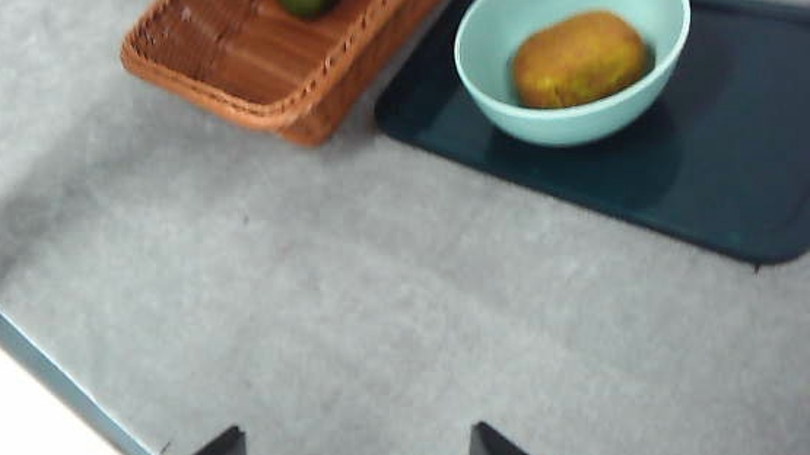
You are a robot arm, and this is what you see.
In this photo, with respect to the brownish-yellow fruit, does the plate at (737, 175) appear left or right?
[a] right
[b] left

a

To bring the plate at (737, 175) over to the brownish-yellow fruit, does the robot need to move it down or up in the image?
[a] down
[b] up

b

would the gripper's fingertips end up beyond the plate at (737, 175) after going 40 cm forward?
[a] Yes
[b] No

a

